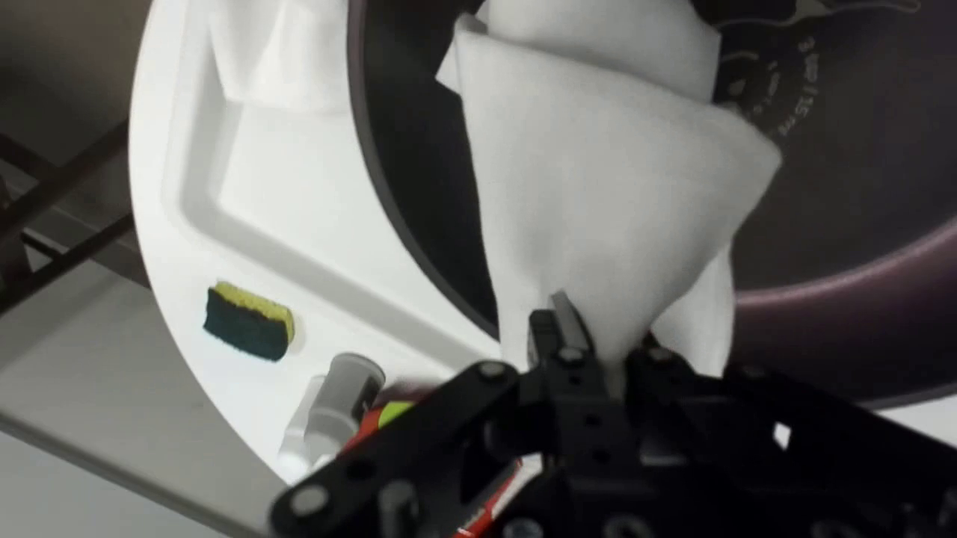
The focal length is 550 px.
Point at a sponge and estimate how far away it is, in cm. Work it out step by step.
Location: (248, 322)
Opposite edges: (206, 304), (291, 341)
Size in pixels = √((291 - 206)² + (341 - 304)²) = 93 px
Actual size ≈ 6.8 cm
Depth = focal length × actual size / size in pixels = 550 × 6.8 / 93 = 40.2 cm
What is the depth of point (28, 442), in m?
1.210
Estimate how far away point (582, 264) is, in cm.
14.8
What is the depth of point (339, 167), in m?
0.310
